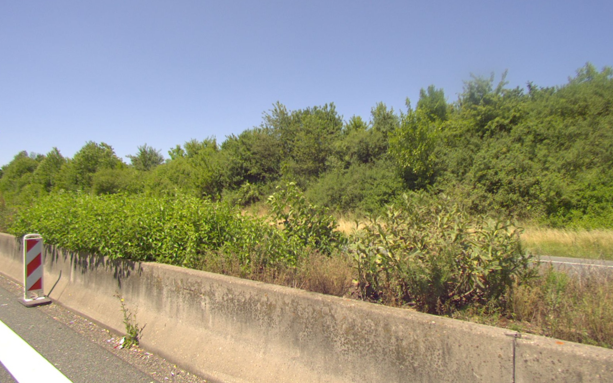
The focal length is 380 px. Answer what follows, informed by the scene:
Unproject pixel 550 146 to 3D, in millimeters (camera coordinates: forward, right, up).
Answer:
(23692, 14766, 2657)

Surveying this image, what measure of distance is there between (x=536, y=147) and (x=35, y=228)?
1015 inches

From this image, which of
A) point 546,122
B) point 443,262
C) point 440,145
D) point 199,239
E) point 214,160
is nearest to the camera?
point 199,239

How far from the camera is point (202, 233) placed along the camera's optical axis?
15.1 feet

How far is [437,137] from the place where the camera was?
26653 mm

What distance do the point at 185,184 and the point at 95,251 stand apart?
141 ft

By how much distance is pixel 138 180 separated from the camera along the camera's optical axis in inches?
2215

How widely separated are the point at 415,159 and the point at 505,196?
5.98 m

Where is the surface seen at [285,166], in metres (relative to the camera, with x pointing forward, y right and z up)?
(34.50, -1.96, 2.18)

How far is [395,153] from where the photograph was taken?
2690cm

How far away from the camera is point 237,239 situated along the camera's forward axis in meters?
4.72

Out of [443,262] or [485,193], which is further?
[485,193]

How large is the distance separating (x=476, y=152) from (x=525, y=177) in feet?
14.7

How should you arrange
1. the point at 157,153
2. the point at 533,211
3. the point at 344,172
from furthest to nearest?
1. the point at 157,153
2. the point at 344,172
3. the point at 533,211

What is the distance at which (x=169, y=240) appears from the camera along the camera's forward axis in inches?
173

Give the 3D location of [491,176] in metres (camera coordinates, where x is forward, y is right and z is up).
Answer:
(22.98, 10.92, 0.85)

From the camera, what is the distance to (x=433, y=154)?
2863 cm

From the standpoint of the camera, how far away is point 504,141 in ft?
80.6

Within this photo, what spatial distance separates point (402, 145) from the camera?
26.5 meters

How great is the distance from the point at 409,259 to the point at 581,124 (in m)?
16.7

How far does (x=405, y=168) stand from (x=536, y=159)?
7.54 meters

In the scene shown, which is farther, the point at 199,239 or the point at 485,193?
the point at 485,193

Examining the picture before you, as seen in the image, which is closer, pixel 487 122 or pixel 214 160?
pixel 487 122
